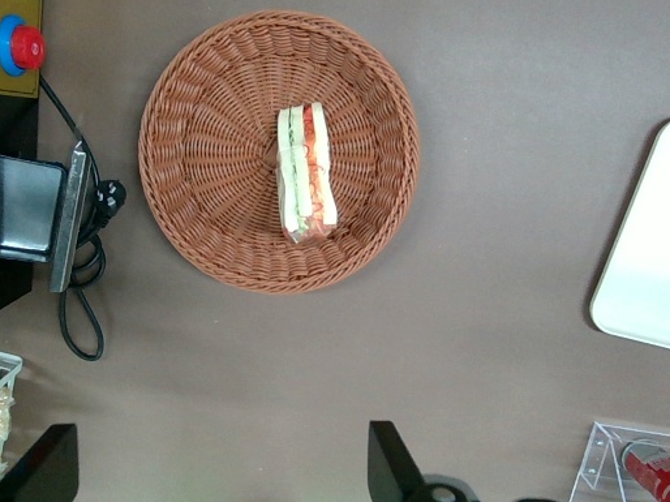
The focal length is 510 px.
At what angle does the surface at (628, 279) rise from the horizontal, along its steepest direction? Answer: 1°
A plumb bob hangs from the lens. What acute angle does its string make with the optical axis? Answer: 14°
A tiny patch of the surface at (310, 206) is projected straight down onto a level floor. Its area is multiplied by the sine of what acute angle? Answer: 52°
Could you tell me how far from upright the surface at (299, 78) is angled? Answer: 87°
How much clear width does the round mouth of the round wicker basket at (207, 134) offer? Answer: 10.7 inches
